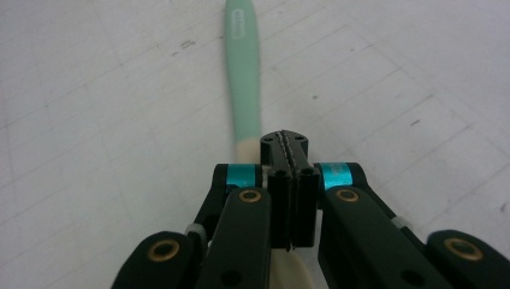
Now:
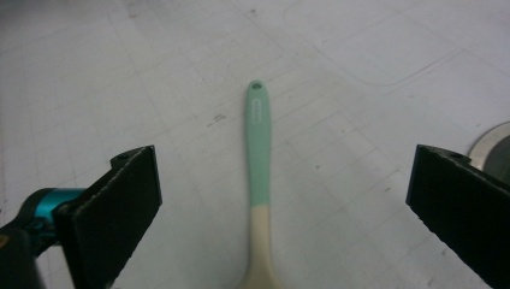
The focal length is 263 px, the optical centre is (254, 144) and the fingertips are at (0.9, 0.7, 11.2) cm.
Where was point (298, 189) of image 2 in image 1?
[288, 126]
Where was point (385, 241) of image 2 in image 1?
[412, 192]
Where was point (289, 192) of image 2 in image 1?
[275, 130]
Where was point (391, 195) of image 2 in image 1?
[421, 130]
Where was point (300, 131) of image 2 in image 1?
[292, 53]
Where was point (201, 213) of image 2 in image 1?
[156, 162]
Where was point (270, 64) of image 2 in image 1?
out of view
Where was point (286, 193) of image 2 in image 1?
[272, 131]
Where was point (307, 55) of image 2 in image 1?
out of view
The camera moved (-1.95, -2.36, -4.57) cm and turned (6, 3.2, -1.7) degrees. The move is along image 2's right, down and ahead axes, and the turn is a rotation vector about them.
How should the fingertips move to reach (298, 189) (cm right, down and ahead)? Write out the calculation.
Match in image 1: (288, 126)
Lens distortion: small
With the camera's turn undone = (288, 126) rotated by (-6, -3.2, 1.7) degrees = (273, 154)
Shift in y = 154 - 189 = -35 px
Pixels from centre = 154 - 144 = 10 px
Depth = (focal length * move down - pixels from centre * move ahead) / shift = (263 * (-2.36) - 10 * (-4.57)) / (-35) = (-620.68 - (-45.7)) / (-35) = -574.98 / (-35) = 16.4 cm
Right of the camera = (x - centre x) * depth / focal length = (298 - 254) * 16.4 / 263 = 2.7 cm
Down from the camera = (y - centre y) * depth / focal length = (189 - 144) * 16.4 / 263 = 2.8 cm
Offset = (right, down, depth) - fingertips = (2.7, 2.8, 16.4) - (0.9, 0.7, 11.2) = (1.8, 2.1, 5.2) cm
Between the fingers? no
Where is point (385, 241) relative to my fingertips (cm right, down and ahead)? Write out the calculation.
Match in image 1: (412, 192)
Lens distortion: small
With the camera's turn undone = (412, 192) rotated by (-6, -3.2, 1.7) degrees = (394, 224)
Shift in y = 224 - 241 = -17 px
Pixels from centre = 224 - 144 = 80 px
Depth = (focal length * move down - pixels from centre * move ahead) / shift = (263 * (-2.36) - 80 * (-4.57)) / (-17) = (-620.68 - (-365.6)) / (-17) = -255.08 / (-17) = 15.0 cm
Right of the camera = (x - centre x) * depth / focal length = (385 - 254) * 15.0 / 263 = 7.5 cm
Down from the camera = (y - centre y) * depth / focal length = (241 - 144) * 15.0 / 263 = 5.5 cm
Offset = (right, down, depth) - fingertips = (7.5, 5.5, 15.0) - (0.9, 0.7, 11.2) = (6.6, 4.8, 3.8) cm
Between the fingers? no
